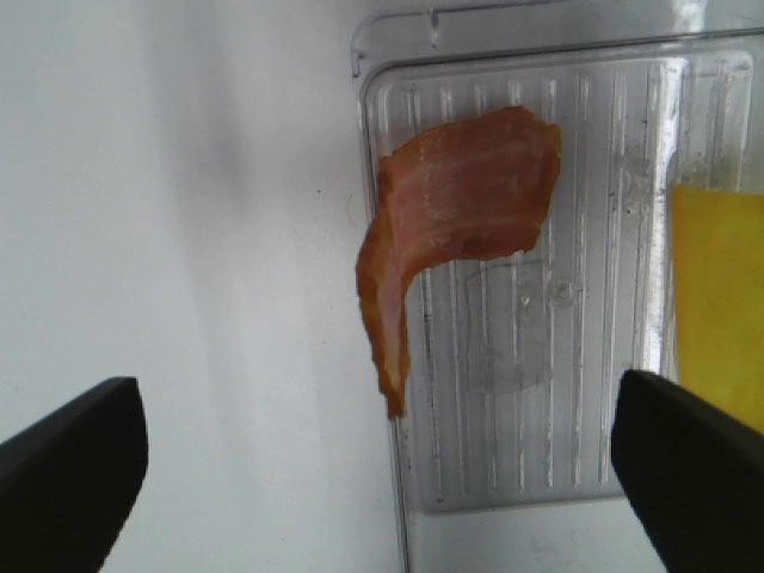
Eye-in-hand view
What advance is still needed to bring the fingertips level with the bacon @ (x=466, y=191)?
91 millimeters

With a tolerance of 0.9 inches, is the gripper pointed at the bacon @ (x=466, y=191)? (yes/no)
no

